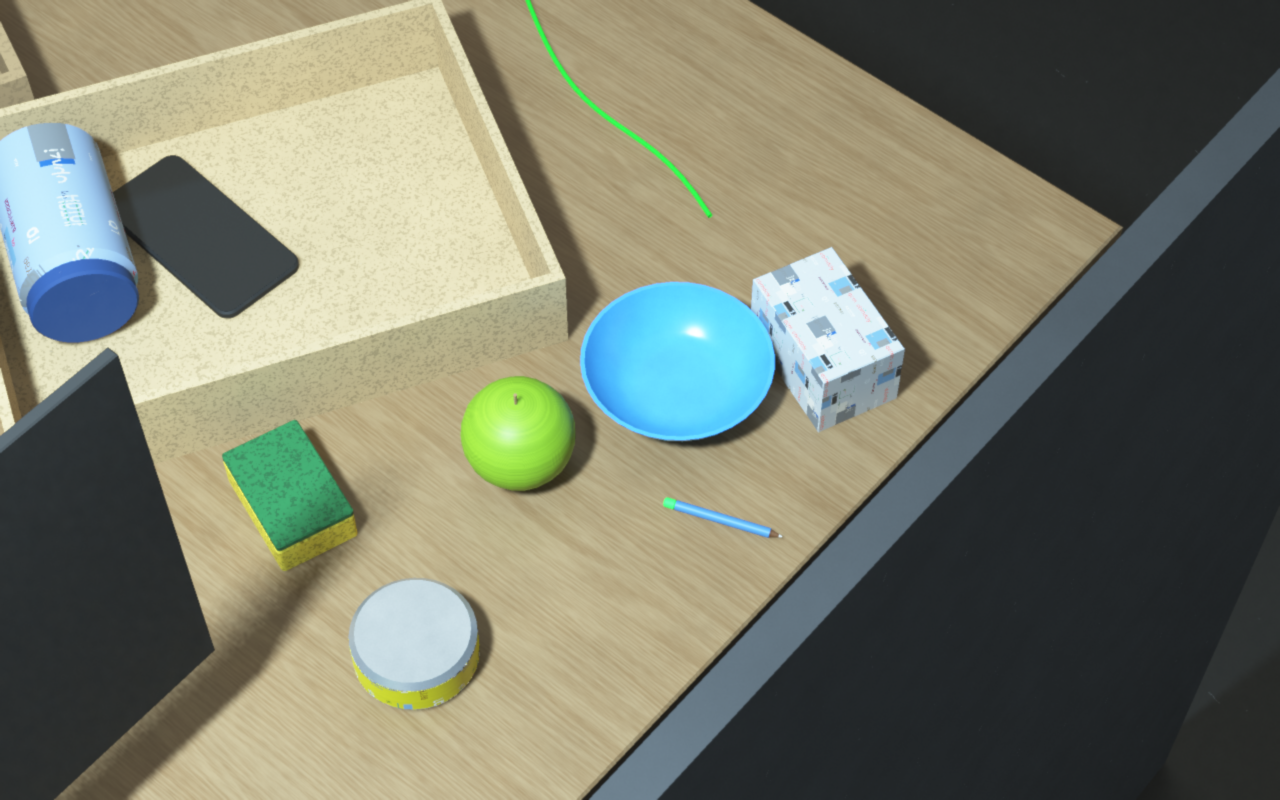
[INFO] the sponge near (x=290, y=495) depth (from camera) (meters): 1.54
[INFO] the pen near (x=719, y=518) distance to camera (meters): 1.56
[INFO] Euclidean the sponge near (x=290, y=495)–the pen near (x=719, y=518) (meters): 0.30
